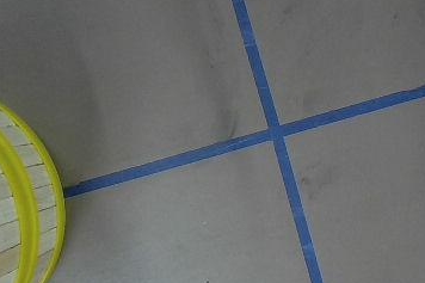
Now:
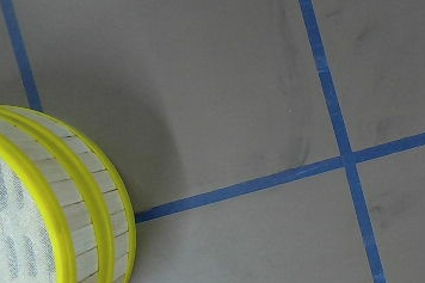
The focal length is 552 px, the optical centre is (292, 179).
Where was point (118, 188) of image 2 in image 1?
[45, 162]
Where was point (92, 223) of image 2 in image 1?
[13, 196]
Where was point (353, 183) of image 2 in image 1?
[282, 155]
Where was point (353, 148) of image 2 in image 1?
[281, 121]
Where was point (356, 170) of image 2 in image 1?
[284, 142]
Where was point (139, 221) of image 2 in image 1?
[68, 196]
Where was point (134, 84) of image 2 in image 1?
[59, 57]
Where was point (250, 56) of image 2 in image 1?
[176, 30]
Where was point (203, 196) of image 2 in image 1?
[132, 170]
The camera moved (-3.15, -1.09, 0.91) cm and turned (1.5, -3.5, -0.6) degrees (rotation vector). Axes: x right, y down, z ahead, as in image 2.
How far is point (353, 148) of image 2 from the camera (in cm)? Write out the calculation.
Match in image 1: (281, 121)
Lens distortion: small
With the camera's turn undone = (281, 121) rotated by (-1.5, 3.5, 0.6) degrees = (315, 136)
Parallax in x = 315 − 353 = -38 px
Pixels from centre = 315 − 292 = 23 px
Depth = (focal length × move right − pixels from centre × move ahead) / parallax = (552 × (-3.15) − 23 × 0.91) / (-38) = (-1738.8 − 20.93) / (-38) = -1759.73 / (-38) = 46.3 cm
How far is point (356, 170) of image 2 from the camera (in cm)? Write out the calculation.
Match in image 1: (284, 142)
Lens distortion: small
With the camera's turn undone = (284, 142) rotated by (-1.5, 3.5, 0.6) degrees = (318, 157)
Parallax in x = 318 − 356 = -38 px
Pixels from centre = 318 − 292 = 26 px
Depth = (focal length × move right − pixels from centre × move ahead) / parallax = (552 × (-3.15) − 26 × 0.91) / (-38) = (-1738.8 − 23.66) / (-38) = -1762.46 / (-38) = 46.4 cm
